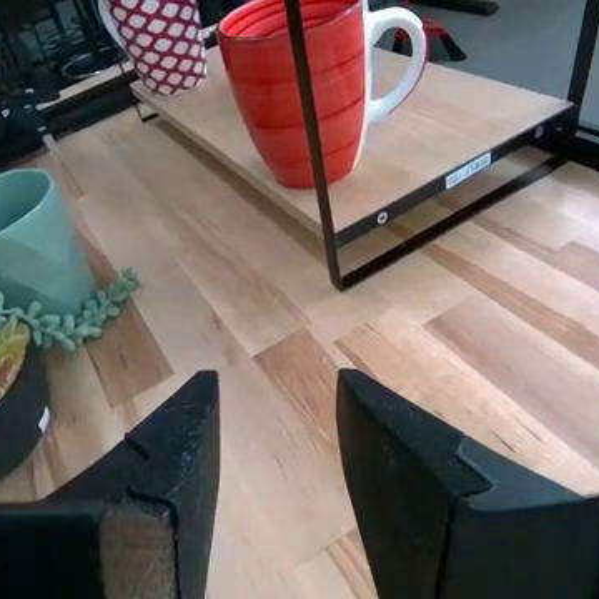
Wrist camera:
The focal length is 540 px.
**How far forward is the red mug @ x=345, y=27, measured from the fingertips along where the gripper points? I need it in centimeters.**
Estimated 22.2 cm.

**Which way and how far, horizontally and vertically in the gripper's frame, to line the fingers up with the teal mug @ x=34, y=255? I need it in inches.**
It's 5.2 in to the left and 1.4 in down.

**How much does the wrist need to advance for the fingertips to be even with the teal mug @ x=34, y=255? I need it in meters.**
0.226 m along the approach axis.

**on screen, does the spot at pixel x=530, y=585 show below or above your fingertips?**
The spot at pixel x=530, y=585 appears below the fingertips in the picture.

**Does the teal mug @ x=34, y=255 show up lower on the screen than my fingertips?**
No.

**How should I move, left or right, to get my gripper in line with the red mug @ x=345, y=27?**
The answer is right.

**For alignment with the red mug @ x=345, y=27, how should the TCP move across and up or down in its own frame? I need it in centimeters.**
The alignment correction needed for the red mug @ x=345, y=27 in the end effector's frame is 4.9 cm to the right and 9.1 cm up.

